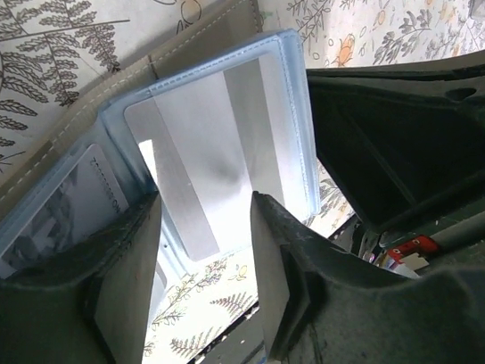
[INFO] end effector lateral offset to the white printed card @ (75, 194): left: 0.038 m
